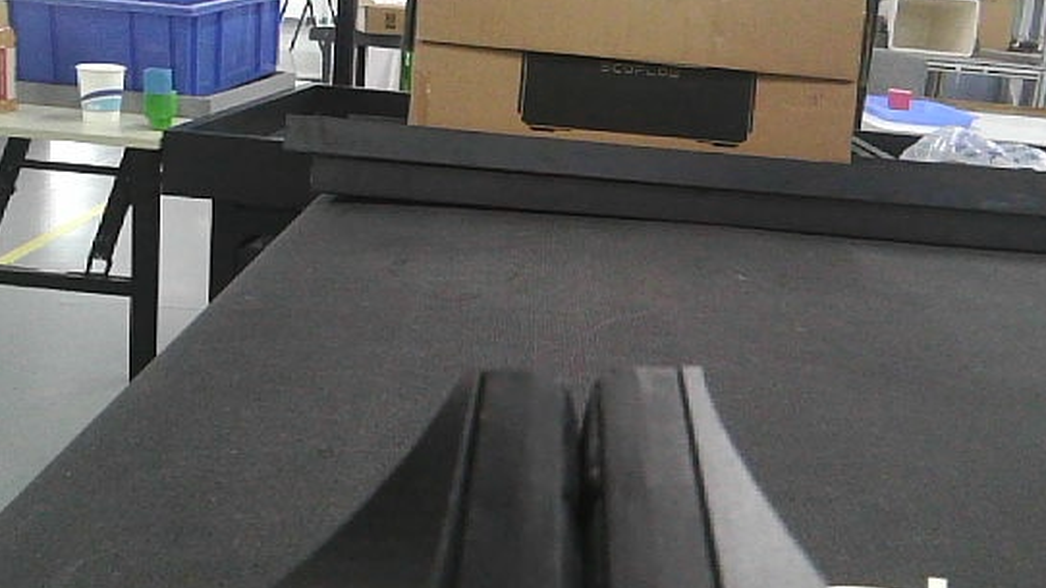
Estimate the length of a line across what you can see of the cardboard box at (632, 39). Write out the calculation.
True size ≈ 44.6 cm
Opposite edges: (417, 19), (857, 61)
Size in pixels = √((857 - 417)² + (61 - 19)²) = 442 px
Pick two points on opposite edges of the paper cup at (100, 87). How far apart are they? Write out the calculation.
True size ≈ 8.0 cm
Opposite edges: (100, 64), (100, 120)
Size in pixels = 120 - 64 = 56 px
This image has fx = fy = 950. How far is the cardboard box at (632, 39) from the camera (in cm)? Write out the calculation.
Depth = focal length × true size / size in pixels = 950 × 44.6 / 442 = 95.9 cm
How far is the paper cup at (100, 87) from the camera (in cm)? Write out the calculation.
Depth = focal length × true size / size in pixels = 950 × 8.0 / 56 = 135.7 cm
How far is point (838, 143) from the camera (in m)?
0.981
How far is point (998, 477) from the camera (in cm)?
51.5
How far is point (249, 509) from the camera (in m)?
0.427
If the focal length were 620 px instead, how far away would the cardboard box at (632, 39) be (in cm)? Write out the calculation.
Depth = focal length × true size / size in pixels = 620 × 44.6 / 442 = 62.6 cm
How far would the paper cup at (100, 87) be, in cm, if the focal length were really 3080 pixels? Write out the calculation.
Depth = focal length × true size / size in pixels = 3080 × 8.0 / 56 = 440.0 cm
